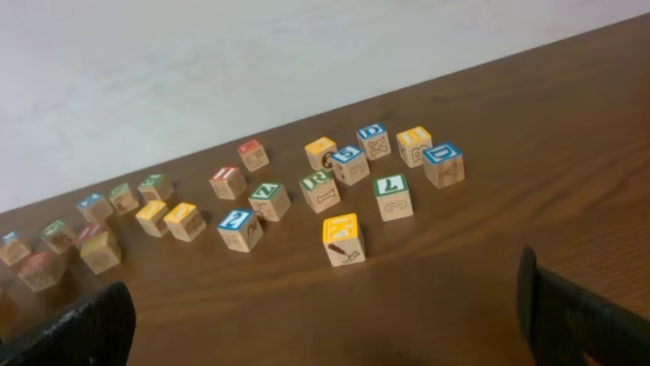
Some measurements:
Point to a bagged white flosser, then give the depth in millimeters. no bagged white flosser visible
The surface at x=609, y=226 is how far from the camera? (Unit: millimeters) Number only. 293
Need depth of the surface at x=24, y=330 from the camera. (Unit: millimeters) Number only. 382
